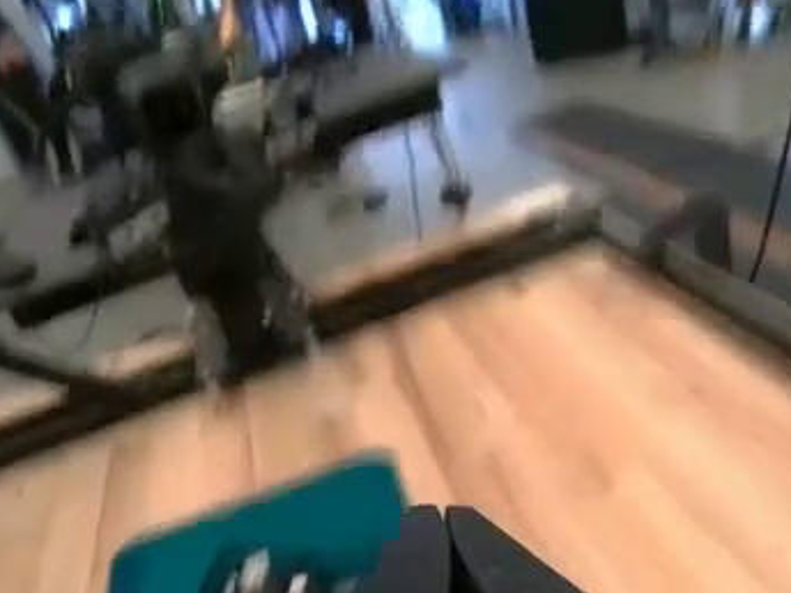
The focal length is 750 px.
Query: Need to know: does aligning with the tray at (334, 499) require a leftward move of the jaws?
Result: Yes
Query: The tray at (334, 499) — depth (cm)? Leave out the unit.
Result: 44.8
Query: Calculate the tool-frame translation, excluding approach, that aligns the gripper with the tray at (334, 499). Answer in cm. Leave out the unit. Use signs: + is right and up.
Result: (-3.6, -15.3)
